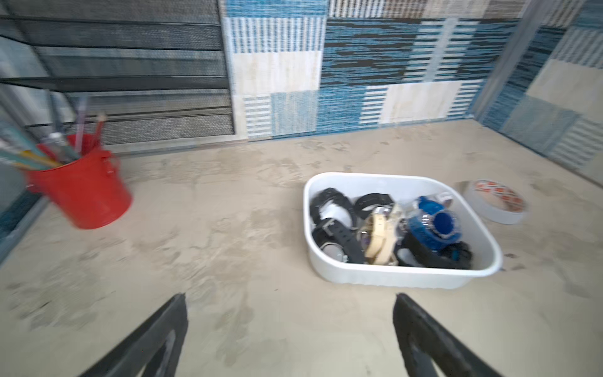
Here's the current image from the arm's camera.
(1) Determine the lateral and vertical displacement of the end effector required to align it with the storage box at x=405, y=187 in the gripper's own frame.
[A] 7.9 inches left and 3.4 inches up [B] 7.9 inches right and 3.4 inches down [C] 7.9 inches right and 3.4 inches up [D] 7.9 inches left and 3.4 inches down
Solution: B
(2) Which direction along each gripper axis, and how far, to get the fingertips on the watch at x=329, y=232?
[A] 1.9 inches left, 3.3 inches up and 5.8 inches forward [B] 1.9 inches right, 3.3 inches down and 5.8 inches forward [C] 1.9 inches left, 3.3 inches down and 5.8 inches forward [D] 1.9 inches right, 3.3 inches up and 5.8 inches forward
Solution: B
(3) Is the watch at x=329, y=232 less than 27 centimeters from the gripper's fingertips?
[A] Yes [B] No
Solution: A
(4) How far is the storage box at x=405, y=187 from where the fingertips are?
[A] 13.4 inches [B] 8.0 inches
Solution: A
